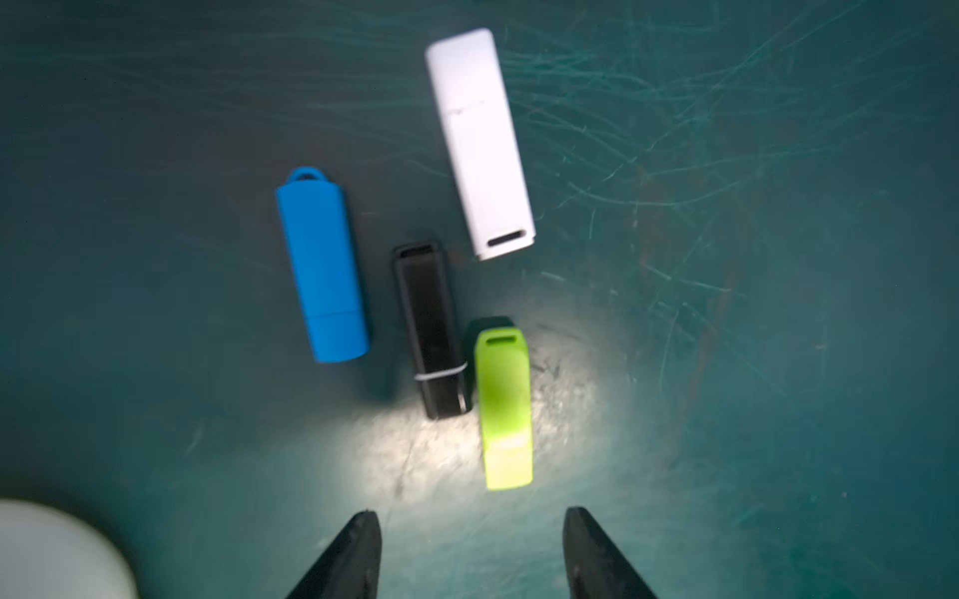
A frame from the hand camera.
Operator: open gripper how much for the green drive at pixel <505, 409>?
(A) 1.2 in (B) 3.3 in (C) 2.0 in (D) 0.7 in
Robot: D
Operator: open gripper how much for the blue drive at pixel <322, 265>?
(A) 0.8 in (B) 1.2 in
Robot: A
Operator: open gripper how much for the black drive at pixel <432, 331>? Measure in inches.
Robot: 0.7 in
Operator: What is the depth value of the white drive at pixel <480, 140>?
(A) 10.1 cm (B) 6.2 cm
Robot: A
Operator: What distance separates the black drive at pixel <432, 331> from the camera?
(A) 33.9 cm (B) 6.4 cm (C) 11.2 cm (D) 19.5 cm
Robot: C
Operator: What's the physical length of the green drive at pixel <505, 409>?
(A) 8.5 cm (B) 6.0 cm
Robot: B
